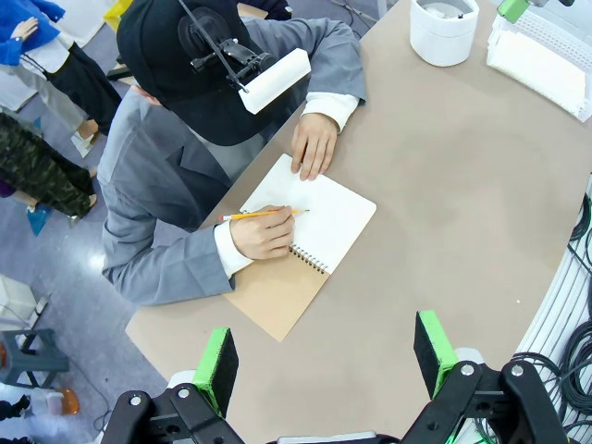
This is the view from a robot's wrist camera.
(1) How far off is the point at (51, 383) from whoever took this picture, in centimeters? Tell me briefly.
Solution: Looks like 154.2 cm.
(2) Compute the depth of the point at (77, 316) in camera coordinates. (in centimeters) Tell me briefly.
Solution: Somewhere near 164.5 cm.
(3) Tell me the distance from the viewpoint to the point at (538, 367). (in centimeters) Tell me briefly.
Solution: Estimated at 52.9 cm.
(4) Tell me the distance from the viewpoint to the point at (143, 285). (in centimeters) Tell me briefly.
Solution: 56.6 cm from the camera.
